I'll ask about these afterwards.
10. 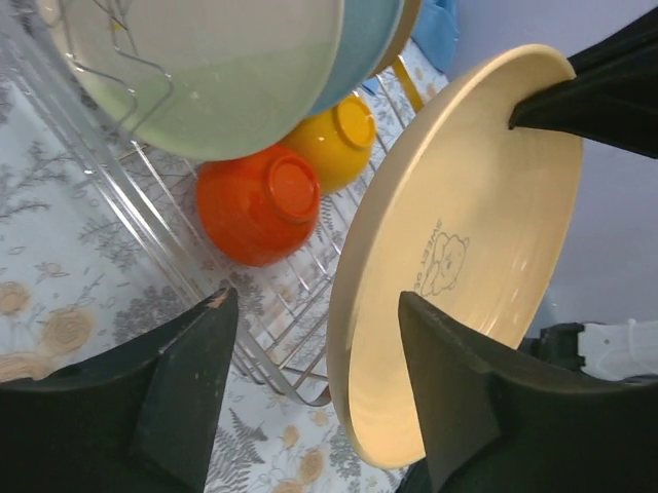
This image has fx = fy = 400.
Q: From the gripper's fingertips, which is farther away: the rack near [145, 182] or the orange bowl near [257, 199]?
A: the rack
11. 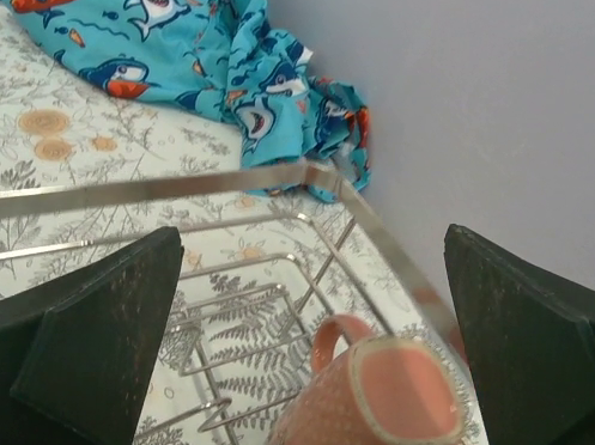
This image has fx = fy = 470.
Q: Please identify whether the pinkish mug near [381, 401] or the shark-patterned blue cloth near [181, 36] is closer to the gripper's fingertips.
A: the pinkish mug
